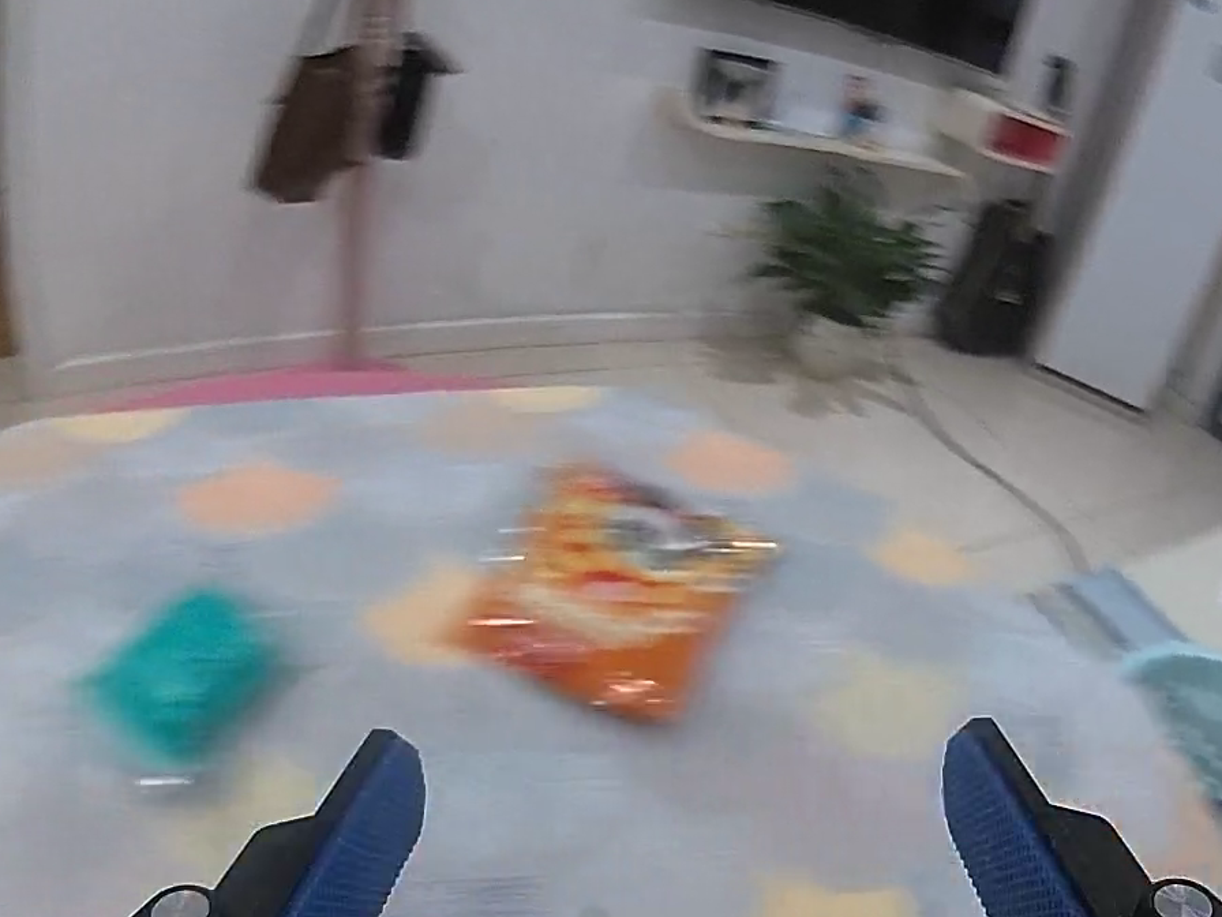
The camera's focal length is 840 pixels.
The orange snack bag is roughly 7 centimeters across.
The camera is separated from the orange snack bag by 26 centimeters.
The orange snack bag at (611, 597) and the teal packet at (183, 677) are 13 centimeters apart.
